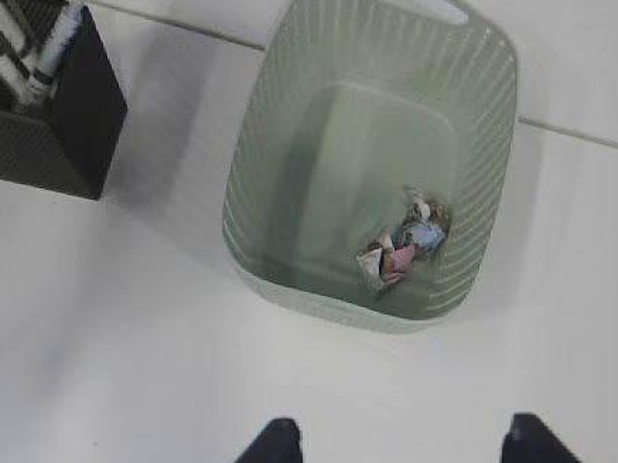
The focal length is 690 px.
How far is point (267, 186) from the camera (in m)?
0.47
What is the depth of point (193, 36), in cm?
50.5
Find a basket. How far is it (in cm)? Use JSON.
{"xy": [382, 96], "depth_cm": 51.5}
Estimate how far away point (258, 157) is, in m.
0.44
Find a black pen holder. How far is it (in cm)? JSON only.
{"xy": [58, 150], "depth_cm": 38.8}
